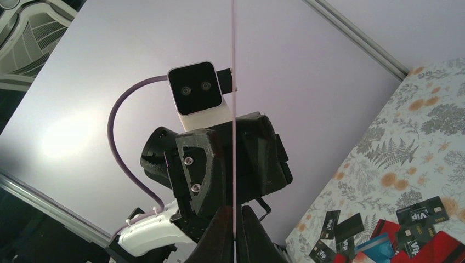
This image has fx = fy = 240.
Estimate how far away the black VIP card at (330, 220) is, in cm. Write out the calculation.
True size ≈ 8.2 cm
Edges: (326, 239), (333, 210)
Size in the image = √((333 − 326)² + (239 − 210)²) = 30 px
Depth = focal length × true size ÷ size in the image = 240 × 8.2 ÷ 30 = 65.6 cm
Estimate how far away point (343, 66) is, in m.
0.779
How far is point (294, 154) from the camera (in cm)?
79.7
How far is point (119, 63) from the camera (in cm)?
72.2
